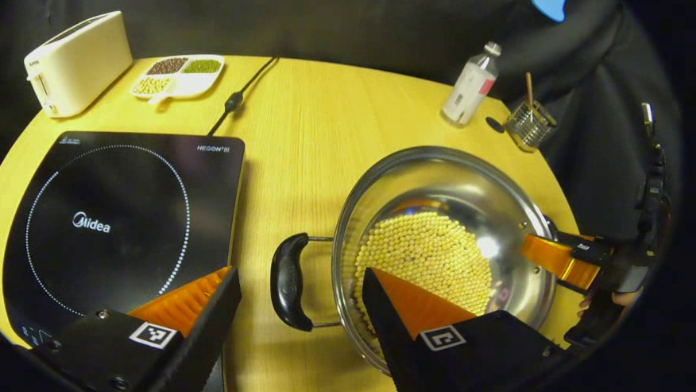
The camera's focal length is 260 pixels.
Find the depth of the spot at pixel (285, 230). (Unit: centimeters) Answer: The spot at pixel (285, 230) sits about 24.1 cm away.
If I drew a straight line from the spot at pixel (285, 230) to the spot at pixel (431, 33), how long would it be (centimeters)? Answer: Somewhere around 49.5 cm.
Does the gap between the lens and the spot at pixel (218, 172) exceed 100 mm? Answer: yep
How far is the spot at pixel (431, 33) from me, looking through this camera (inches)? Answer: Looks like 15.6 in.
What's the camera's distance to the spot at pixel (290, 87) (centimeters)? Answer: It's roughly 37.2 cm from the lens.
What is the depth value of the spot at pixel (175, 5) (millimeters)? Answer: Approximately 256 mm.
